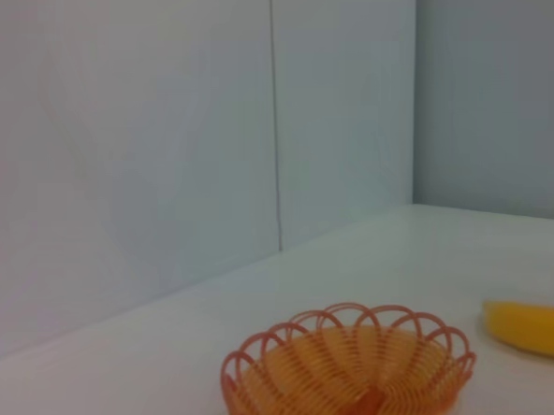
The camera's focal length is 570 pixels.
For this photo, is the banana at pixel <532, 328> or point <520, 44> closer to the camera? the banana at pixel <532, 328>
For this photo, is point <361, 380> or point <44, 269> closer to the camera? point <361, 380>
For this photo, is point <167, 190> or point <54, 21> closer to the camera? point <54, 21>
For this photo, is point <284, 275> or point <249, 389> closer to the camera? point <249, 389>
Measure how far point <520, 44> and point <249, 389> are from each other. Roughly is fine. 708 mm
